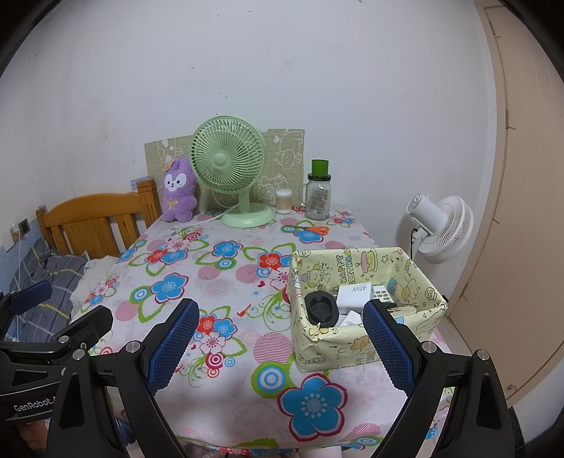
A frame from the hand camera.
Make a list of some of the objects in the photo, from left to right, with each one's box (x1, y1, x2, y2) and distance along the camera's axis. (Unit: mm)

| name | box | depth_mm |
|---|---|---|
| purple plush toy | [162, 158, 197, 223] | 657 |
| green desk fan | [189, 116, 274, 228] | 495 |
| cotton swab container | [276, 189, 292, 214] | 703 |
| yellow fabric storage box | [287, 248, 447, 372] | 207 |
| glass mason jar | [299, 173, 331, 221] | 646 |
| black round plastic object | [305, 291, 339, 328] | 312 |
| white fan | [406, 193, 473, 264] | 627 |

